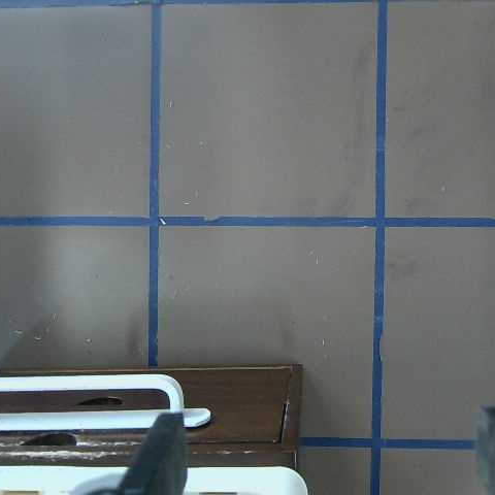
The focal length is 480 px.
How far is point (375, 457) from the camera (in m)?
0.518
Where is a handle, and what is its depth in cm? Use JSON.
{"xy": [94, 420], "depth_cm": 38.8}
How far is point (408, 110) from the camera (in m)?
0.507
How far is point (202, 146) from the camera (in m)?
0.515
